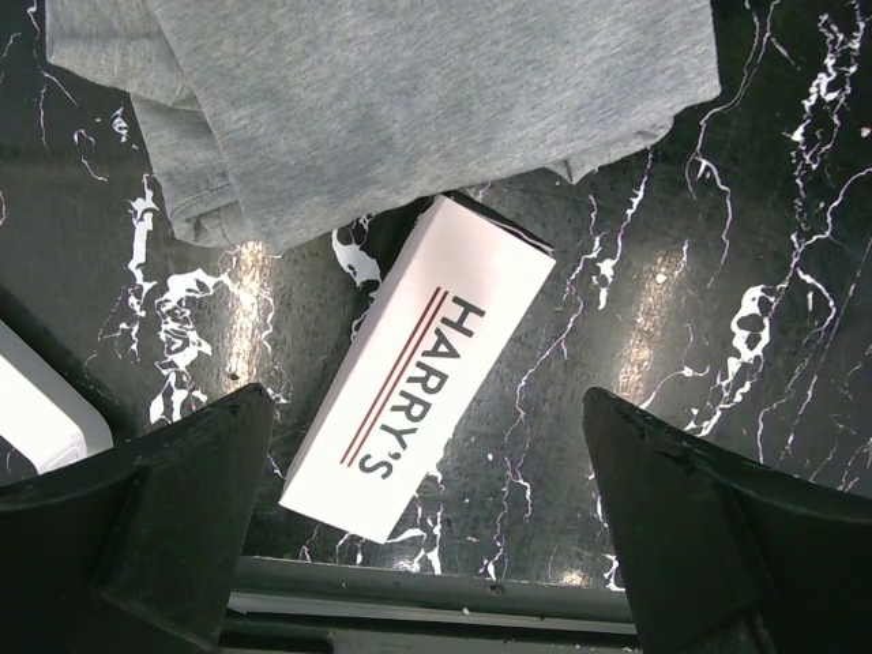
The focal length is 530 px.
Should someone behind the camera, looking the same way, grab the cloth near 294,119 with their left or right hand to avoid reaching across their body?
Left.
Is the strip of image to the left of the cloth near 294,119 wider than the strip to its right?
No.
